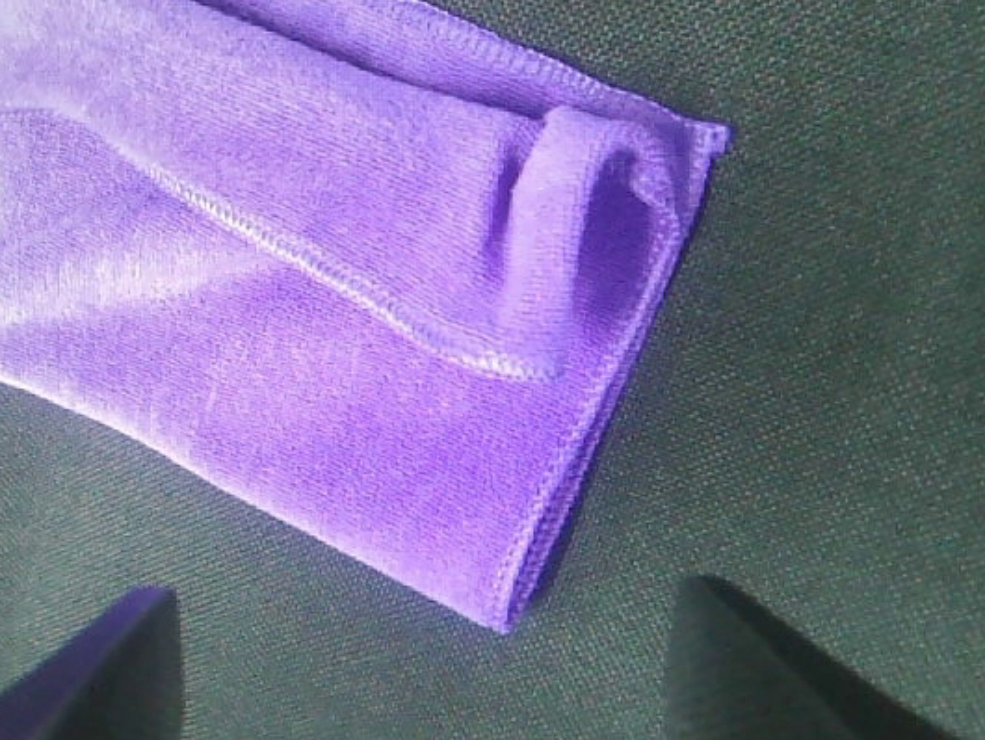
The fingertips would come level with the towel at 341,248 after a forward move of 11.8 centimeters.
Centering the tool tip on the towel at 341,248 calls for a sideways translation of 1.6 centimeters left.
